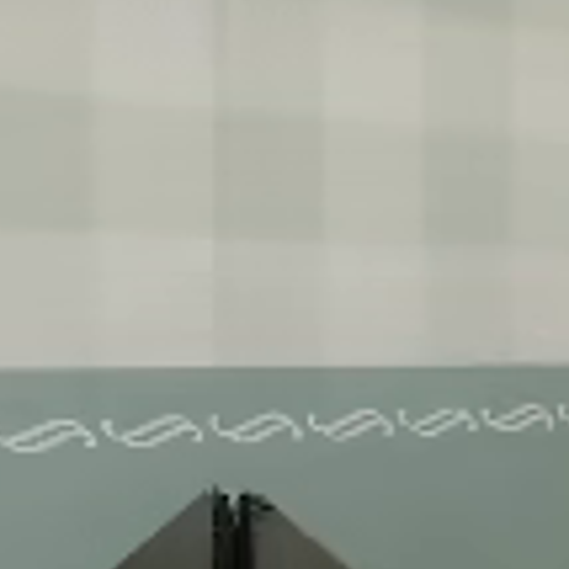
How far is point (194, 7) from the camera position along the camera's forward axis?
38.2 cm

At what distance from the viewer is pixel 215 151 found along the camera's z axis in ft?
1.258

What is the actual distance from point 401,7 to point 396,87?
26mm

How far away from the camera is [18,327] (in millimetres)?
350

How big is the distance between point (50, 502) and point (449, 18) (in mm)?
206

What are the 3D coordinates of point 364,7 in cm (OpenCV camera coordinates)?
(2.5, -8.8, 41.3)

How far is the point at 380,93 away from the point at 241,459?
0.126 meters

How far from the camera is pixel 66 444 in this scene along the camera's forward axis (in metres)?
0.355

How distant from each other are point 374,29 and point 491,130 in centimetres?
5.5

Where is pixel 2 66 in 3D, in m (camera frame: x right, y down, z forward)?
(-0.077, -0.060, 0.352)

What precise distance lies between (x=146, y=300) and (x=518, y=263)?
0.139m

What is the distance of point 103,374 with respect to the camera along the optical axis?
36.2 cm

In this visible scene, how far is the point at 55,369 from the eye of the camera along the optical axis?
1.164 feet

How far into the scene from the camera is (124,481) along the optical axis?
363mm

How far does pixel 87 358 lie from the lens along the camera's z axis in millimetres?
360

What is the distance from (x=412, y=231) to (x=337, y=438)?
72mm

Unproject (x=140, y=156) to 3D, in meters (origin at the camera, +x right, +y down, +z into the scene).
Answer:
(-0.042, -0.037, 0.371)

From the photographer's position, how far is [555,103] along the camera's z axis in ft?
1.480
